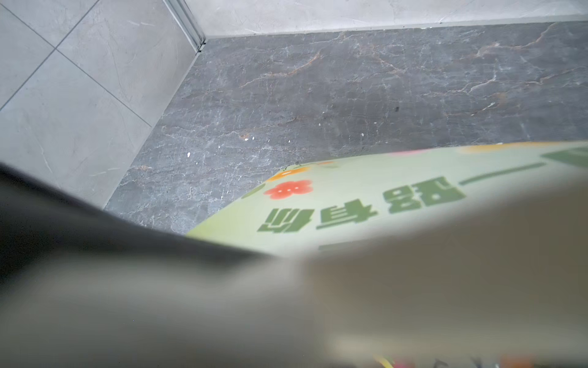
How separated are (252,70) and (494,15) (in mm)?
427

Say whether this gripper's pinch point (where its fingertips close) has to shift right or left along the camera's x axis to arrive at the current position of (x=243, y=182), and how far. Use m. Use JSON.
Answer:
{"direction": "left", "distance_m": 0.064}

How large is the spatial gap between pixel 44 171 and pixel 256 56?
48.8 cm

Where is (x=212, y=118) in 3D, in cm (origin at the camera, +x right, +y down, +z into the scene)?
(-14.9, -13.2, 44.3)

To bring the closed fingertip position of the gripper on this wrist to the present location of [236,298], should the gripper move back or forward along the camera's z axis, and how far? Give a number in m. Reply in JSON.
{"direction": "back", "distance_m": 0.043}

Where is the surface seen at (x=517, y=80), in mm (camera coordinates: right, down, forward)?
(324, -132, 282)

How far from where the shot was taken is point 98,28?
1.418 feet

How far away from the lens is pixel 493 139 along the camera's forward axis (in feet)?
0.865

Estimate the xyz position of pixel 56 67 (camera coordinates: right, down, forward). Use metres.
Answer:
(-0.428, -0.210, 0.392)

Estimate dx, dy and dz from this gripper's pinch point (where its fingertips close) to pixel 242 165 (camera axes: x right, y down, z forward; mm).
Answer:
(-70, -81, 275)

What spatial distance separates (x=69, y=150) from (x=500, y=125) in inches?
29.47

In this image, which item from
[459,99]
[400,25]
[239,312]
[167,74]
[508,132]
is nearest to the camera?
[239,312]

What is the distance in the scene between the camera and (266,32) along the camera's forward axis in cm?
50.5

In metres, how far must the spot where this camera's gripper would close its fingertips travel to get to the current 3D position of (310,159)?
0.259

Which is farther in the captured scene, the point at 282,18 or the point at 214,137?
the point at 282,18

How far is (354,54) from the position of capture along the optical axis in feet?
1.280

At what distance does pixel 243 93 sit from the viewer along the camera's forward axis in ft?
1.453

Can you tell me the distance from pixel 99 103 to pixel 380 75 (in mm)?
586

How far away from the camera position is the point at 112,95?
1.565 ft

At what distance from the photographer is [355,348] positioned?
0.051m

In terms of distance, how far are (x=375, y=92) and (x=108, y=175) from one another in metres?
0.613

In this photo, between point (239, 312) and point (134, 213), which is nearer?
point (239, 312)

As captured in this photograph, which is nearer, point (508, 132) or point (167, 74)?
point (508, 132)

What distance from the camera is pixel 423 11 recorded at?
36.6 centimetres

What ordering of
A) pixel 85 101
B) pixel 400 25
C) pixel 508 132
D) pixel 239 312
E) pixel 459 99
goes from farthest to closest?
pixel 85 101 > pixel 400 25 > pixel 459 99 > pixel 508 132 > pixel 239 312

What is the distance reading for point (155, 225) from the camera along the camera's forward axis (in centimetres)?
37.6

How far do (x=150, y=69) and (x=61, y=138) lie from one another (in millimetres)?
248
